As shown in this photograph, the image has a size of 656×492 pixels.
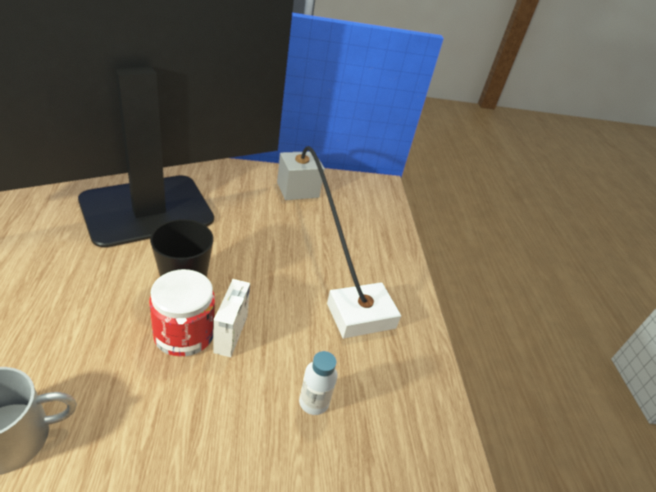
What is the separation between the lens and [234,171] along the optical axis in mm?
1083

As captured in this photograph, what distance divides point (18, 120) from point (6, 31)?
0.128m

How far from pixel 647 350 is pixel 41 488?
167.3 cm

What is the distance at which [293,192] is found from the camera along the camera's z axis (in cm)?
102.3

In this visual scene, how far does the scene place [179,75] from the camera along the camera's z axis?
800mm

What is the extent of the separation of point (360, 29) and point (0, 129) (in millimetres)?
652

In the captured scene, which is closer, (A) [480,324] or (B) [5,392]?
(B) [5,392]

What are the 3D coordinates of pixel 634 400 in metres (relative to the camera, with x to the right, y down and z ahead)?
(0.993, 0.501, 1.591)

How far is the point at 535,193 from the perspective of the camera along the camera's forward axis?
2.494m

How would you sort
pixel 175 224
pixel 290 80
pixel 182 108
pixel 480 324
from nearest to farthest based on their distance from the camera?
pixel 175 224 < pixel 182 108 < pixel 290 80 < pixel 480 324

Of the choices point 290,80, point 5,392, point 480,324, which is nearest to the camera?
point 5,392

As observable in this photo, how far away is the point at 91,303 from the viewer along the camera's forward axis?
75.3cm

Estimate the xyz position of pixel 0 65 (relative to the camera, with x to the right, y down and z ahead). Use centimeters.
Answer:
(-44.5, -24.6, 66.7)

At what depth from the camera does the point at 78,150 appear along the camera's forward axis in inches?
31.30

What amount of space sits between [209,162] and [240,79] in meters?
0.281

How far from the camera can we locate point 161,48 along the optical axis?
2.492 feet

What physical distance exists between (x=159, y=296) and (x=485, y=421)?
113.9 centimetres

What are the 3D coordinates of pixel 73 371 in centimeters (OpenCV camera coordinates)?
(-34.5, 16.9, 66.5)

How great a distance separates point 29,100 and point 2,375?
0.392 m

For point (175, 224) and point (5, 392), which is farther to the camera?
point (175, 224)

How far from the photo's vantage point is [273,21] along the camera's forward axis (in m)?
0.822

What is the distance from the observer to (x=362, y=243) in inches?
38.08

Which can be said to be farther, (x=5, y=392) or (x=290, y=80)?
(x=290, y=80)
